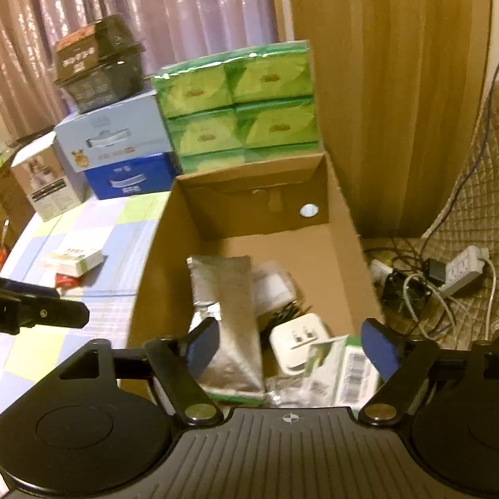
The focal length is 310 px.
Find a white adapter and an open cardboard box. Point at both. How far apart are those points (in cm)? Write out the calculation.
White adapter: pixel (298, 339), depth ≈ 32.5 cm
Open cardboard box: pixel (156, 253), depth ≈ 32.2 cm
Offset across the image ≈ 18.4 cm
Depth offset = 32.5 - 32.2 = 0.3 cm
Distance = √(offset across the image² + depth offset²) = √(18.4² + 0.3²) = 18.4 cm
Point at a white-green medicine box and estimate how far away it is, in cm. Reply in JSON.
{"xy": [74, 261], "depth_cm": 42.7}
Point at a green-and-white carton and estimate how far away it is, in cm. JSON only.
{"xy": [340, 368], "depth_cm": 19.0}
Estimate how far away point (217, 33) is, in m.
1.155
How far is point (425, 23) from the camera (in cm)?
51.5
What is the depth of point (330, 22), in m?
0.529
